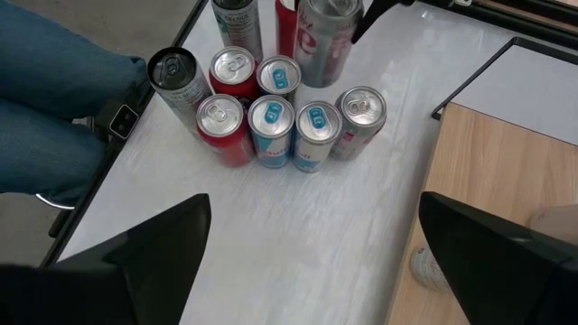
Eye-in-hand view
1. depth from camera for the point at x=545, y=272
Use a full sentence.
The depth of the point at x=545, y=272 is 2.4 inches.
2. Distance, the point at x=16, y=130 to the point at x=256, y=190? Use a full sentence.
distance from the point at x=16, y=130 to the point at x=256, y=190 is roughly 19.2 inches
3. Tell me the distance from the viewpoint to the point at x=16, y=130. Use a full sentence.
The picture puts the point at x=16, y=130 at a depth of 21.5 inches.
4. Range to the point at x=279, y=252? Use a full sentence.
The camera sees the point at x=279, y=252 at a depth of 16.4 inches.
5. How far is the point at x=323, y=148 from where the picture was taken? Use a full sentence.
Along the camera's viewing axis, the point at x=323, y=148 is 13.4 inches out.
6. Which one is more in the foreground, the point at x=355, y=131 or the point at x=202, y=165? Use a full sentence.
In the depth comparison of the point at x=355, y=131 and the point at x=202, y=165, the closer one is the point at x=355, y=131.
